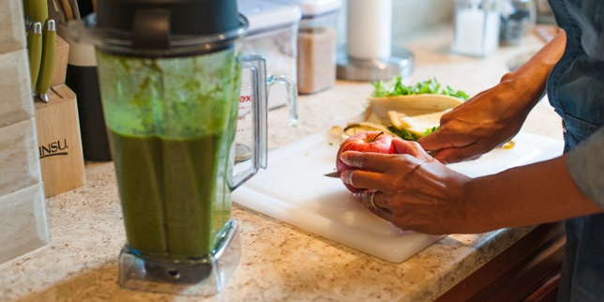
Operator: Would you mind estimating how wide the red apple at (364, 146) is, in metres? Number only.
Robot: 0.078
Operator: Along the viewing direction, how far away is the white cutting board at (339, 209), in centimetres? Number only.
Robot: 144.4
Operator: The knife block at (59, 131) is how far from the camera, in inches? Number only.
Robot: 57.6
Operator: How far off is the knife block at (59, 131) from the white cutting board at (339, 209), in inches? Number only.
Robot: 14.5
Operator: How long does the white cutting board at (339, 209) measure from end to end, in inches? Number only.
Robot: 16.5
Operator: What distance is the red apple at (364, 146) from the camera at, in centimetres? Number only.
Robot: 146.0
